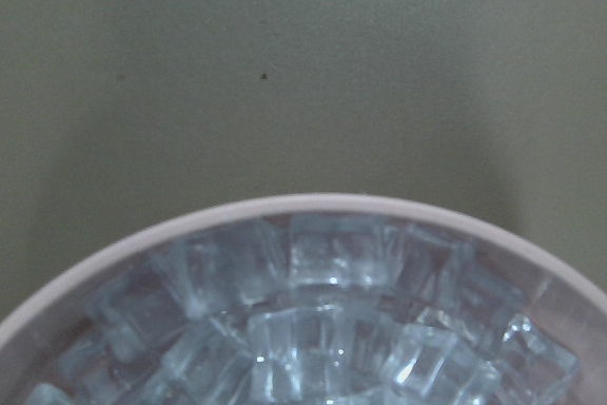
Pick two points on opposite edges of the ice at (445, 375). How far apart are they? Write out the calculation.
Real size: about 3.6 cm
Edge pixels: (393, 349), (488, 396)
Size in the image = sqrt((488 - 393)^2 + (396 - 349)^2) = 106 px
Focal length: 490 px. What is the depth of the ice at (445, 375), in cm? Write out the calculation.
Depth = focal length * real size / size in the image = 490 * 3.6 / 106 = 16.6 cm
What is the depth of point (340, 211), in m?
0.20
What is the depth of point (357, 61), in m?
0.19
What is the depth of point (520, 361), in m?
0.17
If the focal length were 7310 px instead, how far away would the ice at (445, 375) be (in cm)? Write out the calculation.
Depth = focal length * real size / size in the image = 7310 * 3.6 / 106 = 248.3 cm
